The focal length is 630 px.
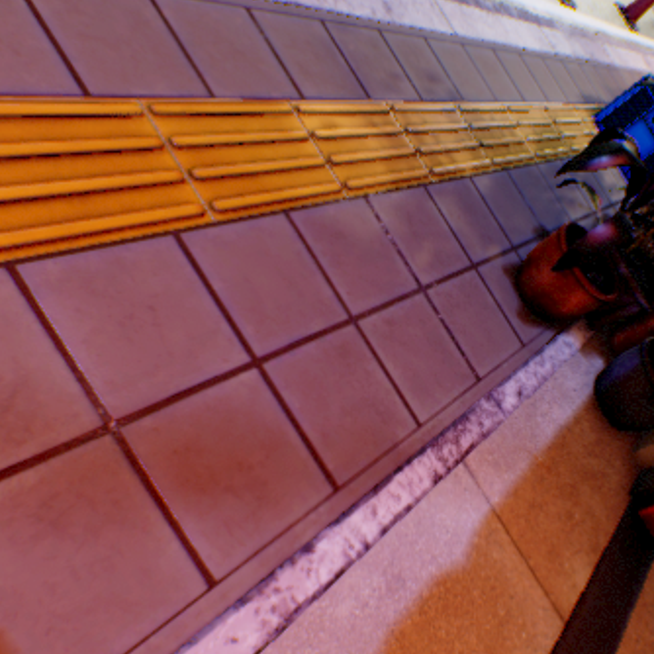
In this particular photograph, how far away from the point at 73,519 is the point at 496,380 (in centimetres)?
127

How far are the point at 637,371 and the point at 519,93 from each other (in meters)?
1.81

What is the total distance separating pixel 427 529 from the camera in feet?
4.79

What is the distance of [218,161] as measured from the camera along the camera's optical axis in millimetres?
1640

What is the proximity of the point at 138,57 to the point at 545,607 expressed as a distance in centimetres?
173

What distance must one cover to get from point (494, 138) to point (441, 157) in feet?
1.79

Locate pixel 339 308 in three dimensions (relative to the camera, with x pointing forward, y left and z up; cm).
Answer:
(165, -4, 4)

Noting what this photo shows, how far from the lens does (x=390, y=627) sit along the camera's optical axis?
127 centimetres

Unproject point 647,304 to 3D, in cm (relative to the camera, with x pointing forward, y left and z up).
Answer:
(227, -125, 9)

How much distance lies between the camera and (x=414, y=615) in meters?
1.32

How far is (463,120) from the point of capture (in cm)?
264

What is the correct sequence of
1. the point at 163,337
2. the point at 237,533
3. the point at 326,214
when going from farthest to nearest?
the point at 326,214 → the point at 163,337 → the point at 237,533

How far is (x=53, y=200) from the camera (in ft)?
4.33

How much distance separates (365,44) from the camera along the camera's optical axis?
2.42 m

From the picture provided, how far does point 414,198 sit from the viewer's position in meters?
2.12

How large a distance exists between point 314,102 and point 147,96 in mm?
580

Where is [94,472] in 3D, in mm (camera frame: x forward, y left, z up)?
(1107, 373, -246)

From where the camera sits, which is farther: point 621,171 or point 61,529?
point 621,171

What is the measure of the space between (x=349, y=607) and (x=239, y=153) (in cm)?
114

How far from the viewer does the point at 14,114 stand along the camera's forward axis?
1354 mm

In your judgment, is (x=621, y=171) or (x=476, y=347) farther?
(x=621, y=171)

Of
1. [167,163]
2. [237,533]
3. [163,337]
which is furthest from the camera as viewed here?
[167,163]

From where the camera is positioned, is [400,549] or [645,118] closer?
[400,549]
